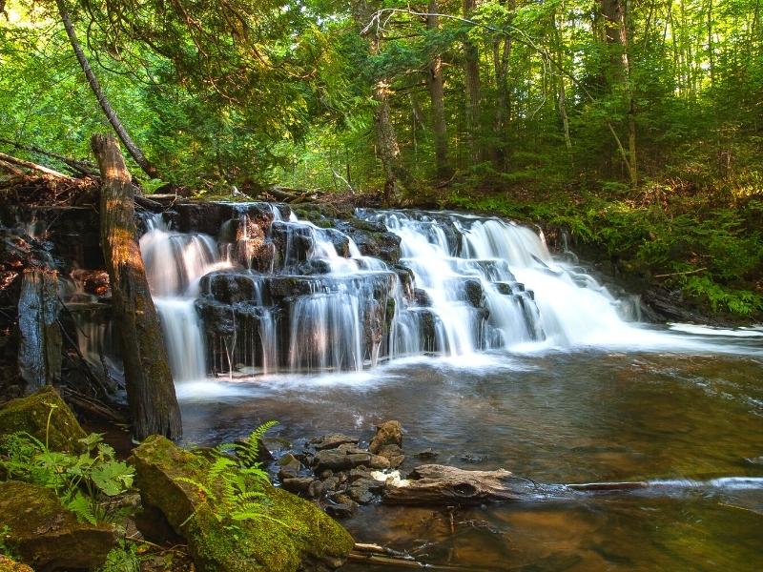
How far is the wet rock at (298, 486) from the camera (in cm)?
407.4
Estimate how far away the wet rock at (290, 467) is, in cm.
444.7
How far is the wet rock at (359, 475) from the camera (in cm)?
425.4
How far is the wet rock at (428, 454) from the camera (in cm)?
481.2
